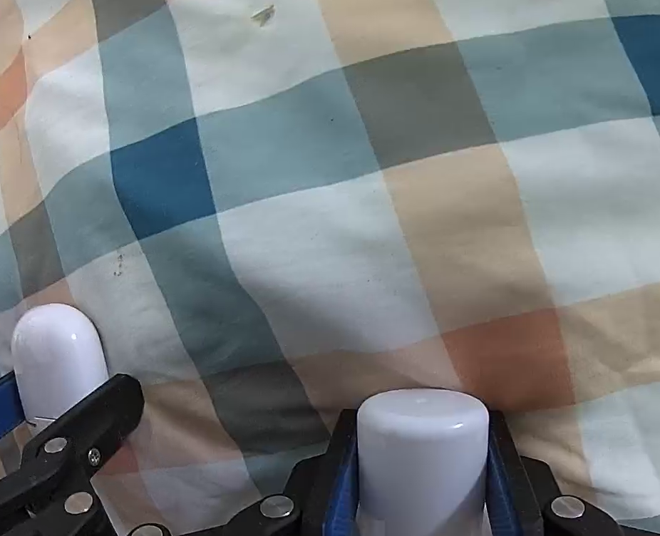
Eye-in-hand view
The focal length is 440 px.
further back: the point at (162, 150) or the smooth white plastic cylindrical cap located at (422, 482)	point at (162, 150)
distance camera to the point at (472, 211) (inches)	3.9
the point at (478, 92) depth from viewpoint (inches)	3.7
